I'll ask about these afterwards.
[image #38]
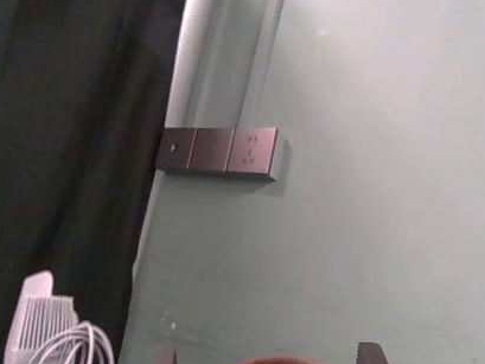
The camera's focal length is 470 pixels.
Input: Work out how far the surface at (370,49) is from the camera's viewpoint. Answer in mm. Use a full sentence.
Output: The distance from the camera to the surface at (370,49) is 804 millimeters.
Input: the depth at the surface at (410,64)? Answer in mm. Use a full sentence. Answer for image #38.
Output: Seen from the camera, the surface at (410,64) lies at a depth of 761 millimeters.
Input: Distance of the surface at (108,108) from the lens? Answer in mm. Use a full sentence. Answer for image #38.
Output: The camera's distance to the surface at (108,108) comes out to 896 millimeters.
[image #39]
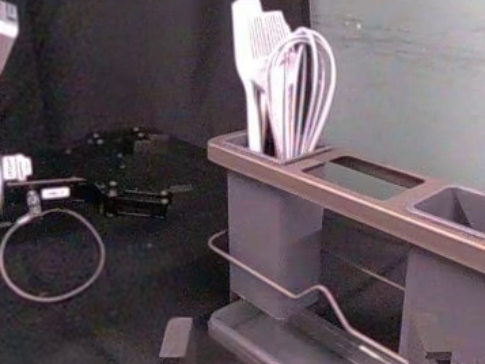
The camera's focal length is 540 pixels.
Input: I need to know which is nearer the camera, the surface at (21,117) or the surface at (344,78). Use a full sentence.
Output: Out of the surface at (21,117) and the surface at (344,78), closest to the camera is the surface at (21,117).
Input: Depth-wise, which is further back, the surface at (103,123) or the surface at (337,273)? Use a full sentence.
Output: Between the surface at (103,123) and the surface at (337,273), the more distant from the lens is the surface at (103,123).
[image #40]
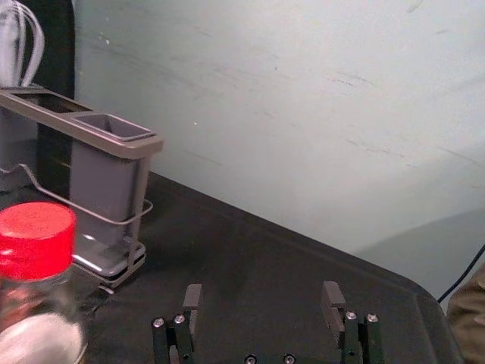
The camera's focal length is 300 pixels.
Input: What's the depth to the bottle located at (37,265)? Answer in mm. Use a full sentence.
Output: The camera sees the bottle located at (37,265) at a depth of 122 millimeters.
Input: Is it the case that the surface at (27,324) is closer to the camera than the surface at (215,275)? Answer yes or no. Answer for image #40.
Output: Yes
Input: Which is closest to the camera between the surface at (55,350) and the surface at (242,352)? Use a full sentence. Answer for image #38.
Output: Between the surface at (242,352) and the surface at (55,350), the nearer to the camera turns out to be the surface at (55,350).
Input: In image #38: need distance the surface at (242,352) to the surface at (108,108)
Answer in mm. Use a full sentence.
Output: The actual distance between the surface at (242,352) and the surface at (108,108) is close to 513 millimeters.
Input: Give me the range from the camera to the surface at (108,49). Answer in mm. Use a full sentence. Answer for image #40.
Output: The surface at (108,49) appears at a camera distance of 865 millimeters.
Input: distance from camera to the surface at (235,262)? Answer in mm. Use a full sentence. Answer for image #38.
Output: The photo places the surface at (235,262) at a depth of 823 millimeters.
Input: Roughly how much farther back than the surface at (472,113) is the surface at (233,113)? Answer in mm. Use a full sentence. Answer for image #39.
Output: Compared with the surface at (472,113), the surface at (233,113) is farther from the lens by 182 millimeters.
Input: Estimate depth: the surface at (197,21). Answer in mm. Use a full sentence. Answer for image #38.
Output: From the lens, the surface at (197,21) is about 1004 millimeters away.
